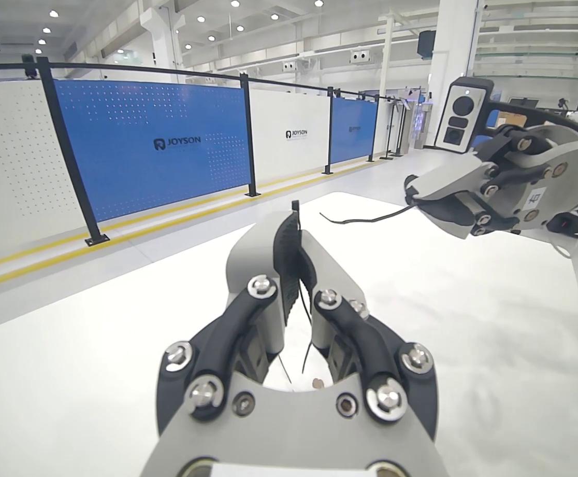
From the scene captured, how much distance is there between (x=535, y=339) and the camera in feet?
0.905

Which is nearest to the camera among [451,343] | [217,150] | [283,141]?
[451,343]

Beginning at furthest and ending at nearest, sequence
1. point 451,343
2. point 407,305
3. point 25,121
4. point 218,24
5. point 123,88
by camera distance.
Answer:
point 218,24 → point 123,88 → point 25,121 → point 407,305 → point 451,343

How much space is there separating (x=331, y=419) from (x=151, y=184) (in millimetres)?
2218

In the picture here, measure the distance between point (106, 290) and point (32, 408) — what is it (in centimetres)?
18.3

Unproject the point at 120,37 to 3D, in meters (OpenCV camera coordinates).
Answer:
(-3.275, -3.870, 4.441)

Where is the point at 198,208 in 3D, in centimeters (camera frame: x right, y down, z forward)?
(-85.6, -28.8, 233.7)

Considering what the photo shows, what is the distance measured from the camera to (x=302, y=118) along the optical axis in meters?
2.938

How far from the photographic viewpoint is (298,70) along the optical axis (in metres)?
5.201

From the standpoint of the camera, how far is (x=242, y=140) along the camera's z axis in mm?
2401

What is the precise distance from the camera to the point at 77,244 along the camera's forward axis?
5.577 ft

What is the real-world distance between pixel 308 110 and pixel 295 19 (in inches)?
133.08

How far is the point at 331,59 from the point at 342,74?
0.387m

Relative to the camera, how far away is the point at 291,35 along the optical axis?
4.912 m

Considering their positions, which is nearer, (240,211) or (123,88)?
(123,88)

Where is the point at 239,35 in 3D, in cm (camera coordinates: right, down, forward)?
(-106.1, -429.9, 497.6)

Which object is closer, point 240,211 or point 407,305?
point 407,305

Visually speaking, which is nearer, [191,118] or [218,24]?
[191,118]

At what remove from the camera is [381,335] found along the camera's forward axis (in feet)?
0.253

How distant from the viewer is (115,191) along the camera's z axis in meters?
1.755

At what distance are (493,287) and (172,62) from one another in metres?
5.673

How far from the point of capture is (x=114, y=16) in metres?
4.045

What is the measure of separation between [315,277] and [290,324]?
0.237 m
